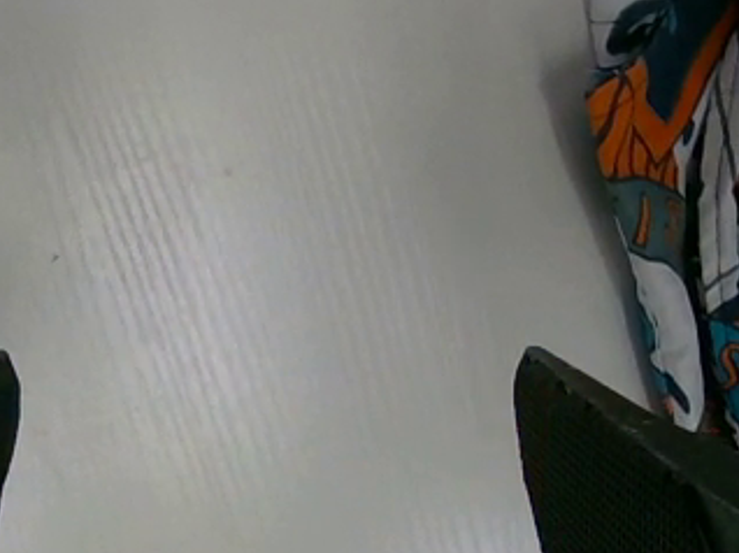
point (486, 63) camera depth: 307 mm
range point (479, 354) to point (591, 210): 70 mm
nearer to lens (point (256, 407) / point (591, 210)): Point (256, 407)
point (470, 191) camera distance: 310 mm
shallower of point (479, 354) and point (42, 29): Point (42, 29)
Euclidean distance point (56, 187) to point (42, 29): 41 mm
